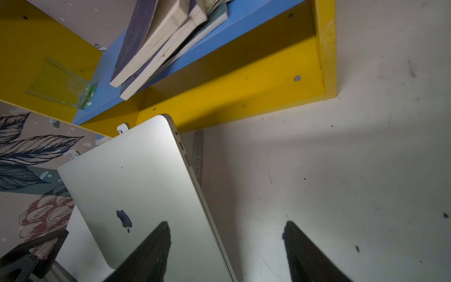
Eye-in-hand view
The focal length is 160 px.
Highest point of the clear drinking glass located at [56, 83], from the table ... 214 mm
